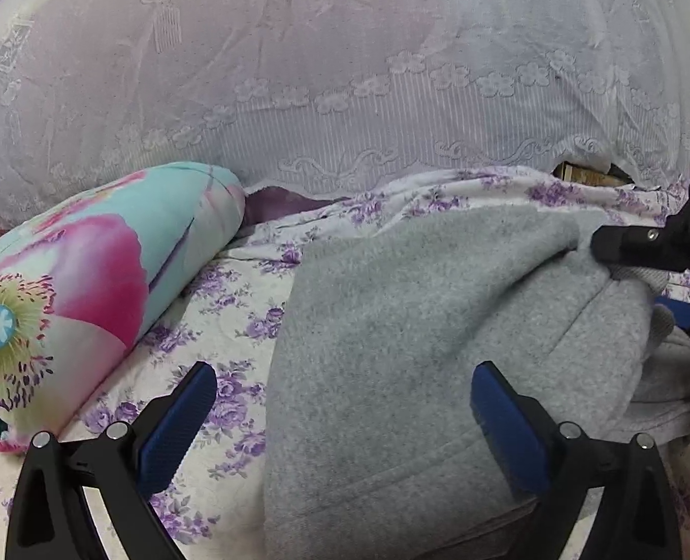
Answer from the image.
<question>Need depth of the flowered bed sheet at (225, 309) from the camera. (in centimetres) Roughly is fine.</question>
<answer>Around 29 cm.</answer>
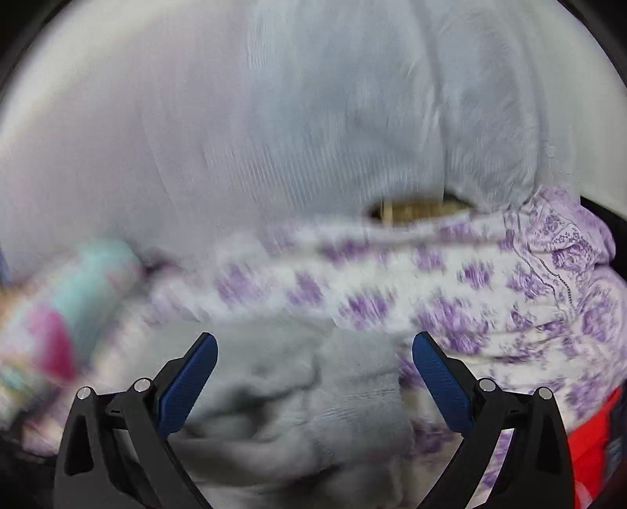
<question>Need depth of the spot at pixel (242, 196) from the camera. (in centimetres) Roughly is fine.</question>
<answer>Around 35 cm.</answer>
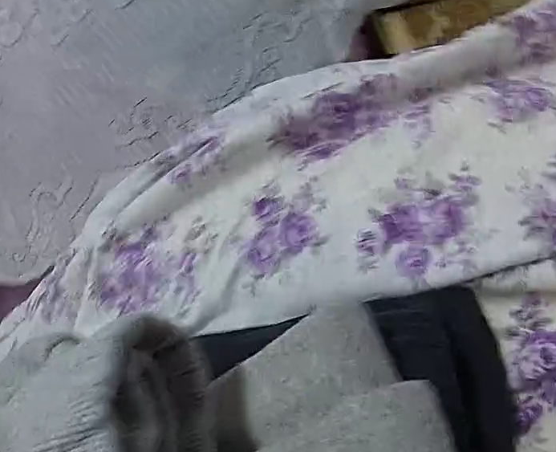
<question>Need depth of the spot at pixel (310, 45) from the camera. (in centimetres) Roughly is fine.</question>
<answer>Around 32 cm.</answer>
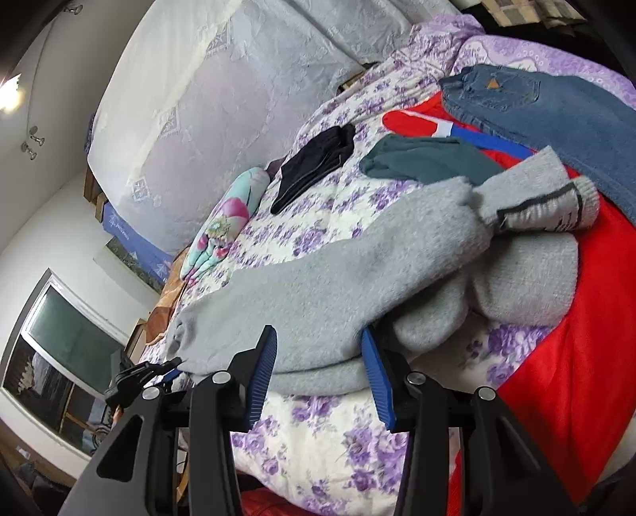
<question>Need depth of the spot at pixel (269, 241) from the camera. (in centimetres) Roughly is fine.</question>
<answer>Around 55 cm.</answer>
